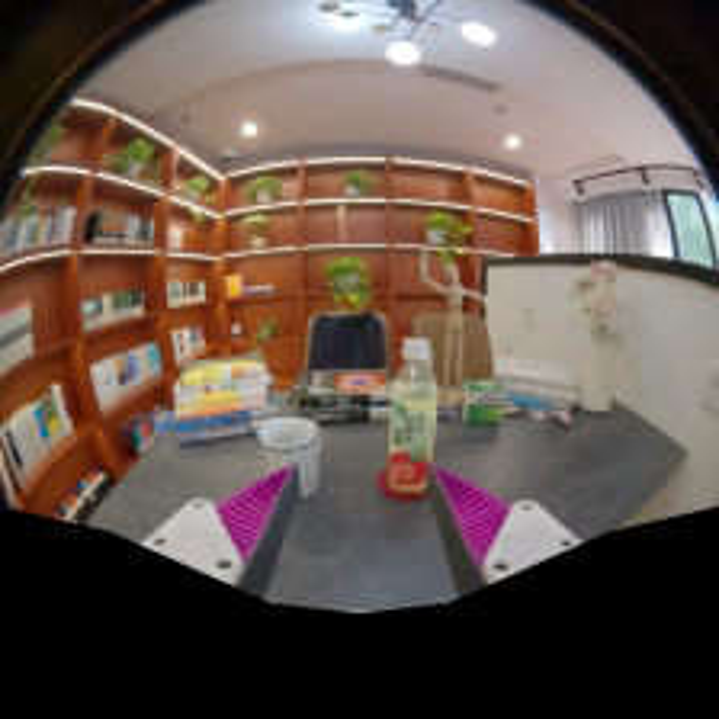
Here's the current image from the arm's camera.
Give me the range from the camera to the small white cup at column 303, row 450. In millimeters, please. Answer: 335 millimeters
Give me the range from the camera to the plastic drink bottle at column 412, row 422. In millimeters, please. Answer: 316 millimeters
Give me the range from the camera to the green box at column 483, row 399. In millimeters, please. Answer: 521 millimeters
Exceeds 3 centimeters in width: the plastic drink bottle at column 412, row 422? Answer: Yes
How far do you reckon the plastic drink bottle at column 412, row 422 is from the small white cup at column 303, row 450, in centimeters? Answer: 14.0 centimeters
